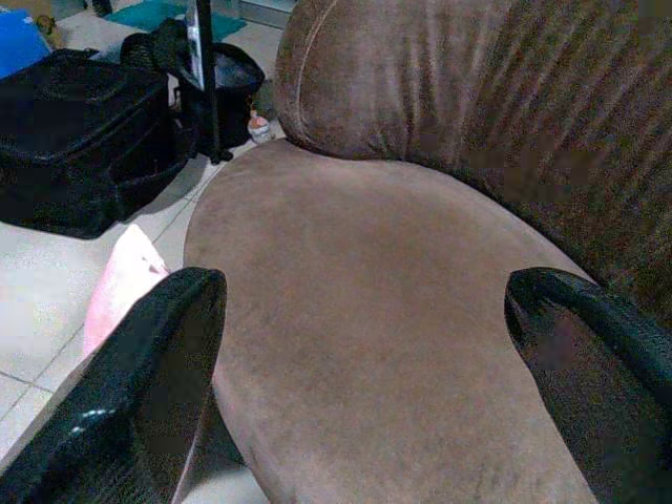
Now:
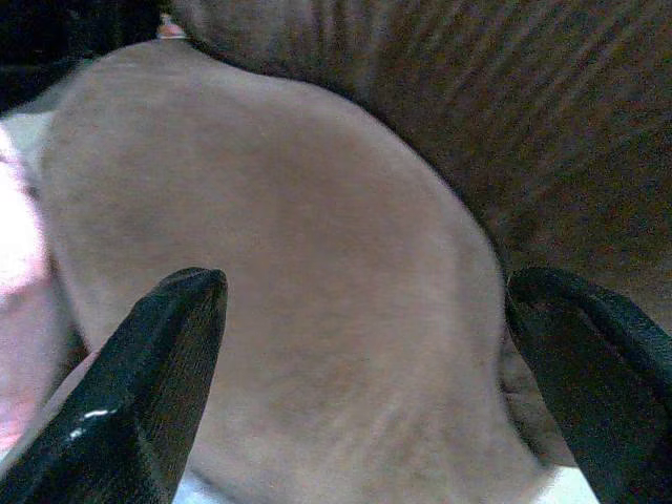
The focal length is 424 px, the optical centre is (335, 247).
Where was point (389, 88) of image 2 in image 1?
[481, 157]
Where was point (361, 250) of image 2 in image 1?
[486, 327]
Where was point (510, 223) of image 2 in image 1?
[637, 280]
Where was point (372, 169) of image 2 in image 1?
[479, 240]
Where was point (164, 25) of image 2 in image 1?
[252, 119]
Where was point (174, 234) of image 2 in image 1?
[311, 330]
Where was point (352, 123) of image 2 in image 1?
[449, 195]
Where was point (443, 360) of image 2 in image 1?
hidden
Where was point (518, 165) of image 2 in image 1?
[636, 220]
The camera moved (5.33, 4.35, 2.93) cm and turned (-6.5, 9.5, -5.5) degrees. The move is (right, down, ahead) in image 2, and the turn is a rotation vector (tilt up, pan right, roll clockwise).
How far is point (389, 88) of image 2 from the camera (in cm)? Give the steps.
Same point in image 1: (481, 157)
Lens distortion: small
Corrected for the turn = (481, 157) rotated by (6.5, -9.5, 5.5) degrees = (419, 121)
Disparity in y = 121 - 88 = 33 px
Pixels from centre = 121 - 247 = -126 px
Depth = (focal length * move down - pixels from centre * move ahead) / disparity = (424 * 4.35 - (-126) * 2.93) / 33 = (1844.4 - (-369.18)) / 33 = 2213.58 / 33 = 67.1 cm
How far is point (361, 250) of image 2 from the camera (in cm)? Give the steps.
Same point in image 1: (486, 327)
Lens distortion: small
Corrected for the turn = (486, 327) rotated by (6.5, -9.5, 5.5) degrees = (403, 286)
Disparity in x = 403 - 361 = 42 px
Pixels from centre = 403 - 335 = 68 px
Depth = (focal length * move right - pixels from centre * move ahead) / disparity = (424 * 5.33 - 68 * 2.93) / 42 = (2259.92 - 199.24) / 42 = 2060.68 / 42 = 49.1 cm
